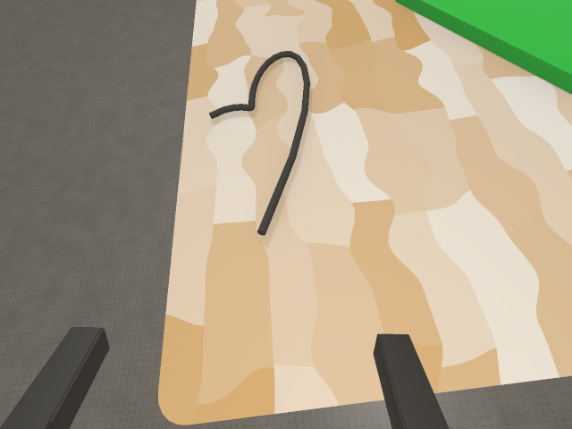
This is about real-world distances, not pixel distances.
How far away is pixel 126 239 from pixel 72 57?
1.223 metres

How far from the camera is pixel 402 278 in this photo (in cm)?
23.5

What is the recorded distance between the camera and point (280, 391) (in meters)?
0.205

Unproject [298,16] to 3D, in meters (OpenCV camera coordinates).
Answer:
(0.014, -0.230, 0.440)

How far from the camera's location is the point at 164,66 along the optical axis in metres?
1.703

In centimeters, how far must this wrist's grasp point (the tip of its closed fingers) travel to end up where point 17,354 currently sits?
113.5

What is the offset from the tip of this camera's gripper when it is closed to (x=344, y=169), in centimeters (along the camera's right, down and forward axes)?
(5.9, -7.6, 17.1)

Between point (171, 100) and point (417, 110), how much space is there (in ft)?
4.612

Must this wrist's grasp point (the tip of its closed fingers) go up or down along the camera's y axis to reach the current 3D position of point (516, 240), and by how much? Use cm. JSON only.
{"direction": "up", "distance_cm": 2.4}

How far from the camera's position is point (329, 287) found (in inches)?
9.32

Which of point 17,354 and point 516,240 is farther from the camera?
point 17,354

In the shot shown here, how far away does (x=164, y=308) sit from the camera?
3.291 feet

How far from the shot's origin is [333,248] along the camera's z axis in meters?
0.253

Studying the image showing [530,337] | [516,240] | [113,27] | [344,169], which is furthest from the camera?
[113,27]

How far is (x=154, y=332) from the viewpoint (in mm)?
968

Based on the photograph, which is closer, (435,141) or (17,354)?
(435,141)

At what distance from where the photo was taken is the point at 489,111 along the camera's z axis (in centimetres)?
31.2

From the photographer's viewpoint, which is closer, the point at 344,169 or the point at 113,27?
the point at 344,169

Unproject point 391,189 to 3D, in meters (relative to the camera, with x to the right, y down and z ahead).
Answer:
(0.077, -0.019, 0.277)

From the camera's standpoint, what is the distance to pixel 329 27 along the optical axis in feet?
1.371

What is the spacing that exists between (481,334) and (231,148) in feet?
0.744

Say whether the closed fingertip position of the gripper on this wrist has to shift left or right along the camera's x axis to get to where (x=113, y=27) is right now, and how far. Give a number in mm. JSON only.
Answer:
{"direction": "left", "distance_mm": 893}

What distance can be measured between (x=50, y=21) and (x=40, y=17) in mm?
102

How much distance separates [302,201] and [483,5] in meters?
0.315

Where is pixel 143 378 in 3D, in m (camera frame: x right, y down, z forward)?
(-0.340, 0.391, 0.902)

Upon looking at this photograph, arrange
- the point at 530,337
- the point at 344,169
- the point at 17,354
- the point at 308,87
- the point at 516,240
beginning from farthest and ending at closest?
the point at 17,354
the point at 308,87
the point at 344,169
the point at 516,240
the point at 530,337

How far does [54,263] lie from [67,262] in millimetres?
43
